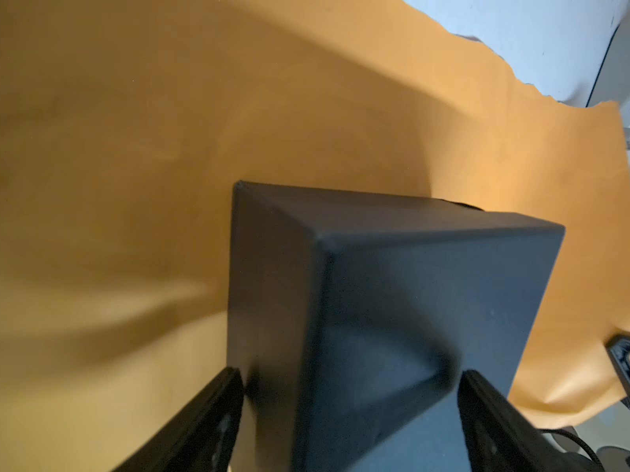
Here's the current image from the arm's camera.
Q: Determine the lateral and vertical displacement of the end effector required to align it with the box @ <384, 286> in the gripper's own frame. Roughly is fine. Answer in a sentence.
A: Slide 8 mm to the right and 48 mm up.
Q: Estimate the camera's range to the box @ <384, 286>. Roughly is fine. Tell me briefly.
A: 65 mm.
